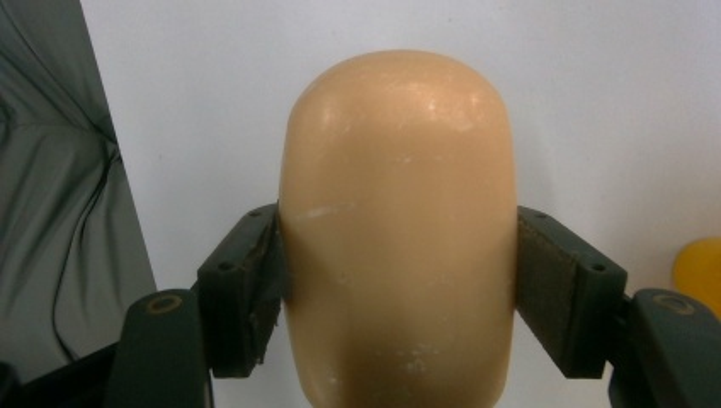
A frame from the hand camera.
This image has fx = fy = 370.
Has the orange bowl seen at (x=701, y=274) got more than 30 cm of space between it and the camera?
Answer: no
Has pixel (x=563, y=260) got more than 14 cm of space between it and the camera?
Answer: no
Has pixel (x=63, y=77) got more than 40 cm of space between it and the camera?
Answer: no
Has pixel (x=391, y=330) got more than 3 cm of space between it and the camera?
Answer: yes
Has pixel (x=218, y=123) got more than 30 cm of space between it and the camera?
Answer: no
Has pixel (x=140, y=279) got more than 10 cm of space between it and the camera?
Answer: yes
